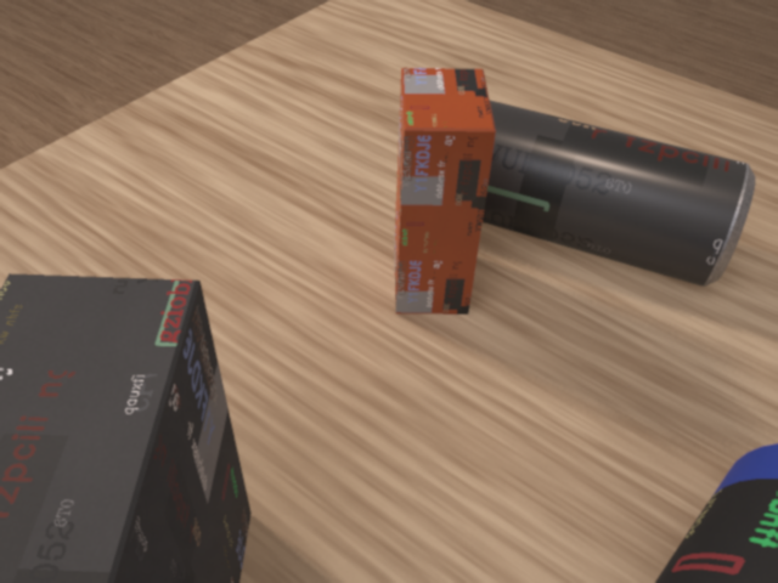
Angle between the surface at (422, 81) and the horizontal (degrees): 0 degrees
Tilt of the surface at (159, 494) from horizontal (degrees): 90 degrees
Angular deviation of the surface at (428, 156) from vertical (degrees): 0 degrees
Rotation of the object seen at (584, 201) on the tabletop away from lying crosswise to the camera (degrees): 23 degrees
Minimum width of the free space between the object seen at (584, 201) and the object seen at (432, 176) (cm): 0.6 cm
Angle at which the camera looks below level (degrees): 46 degrees
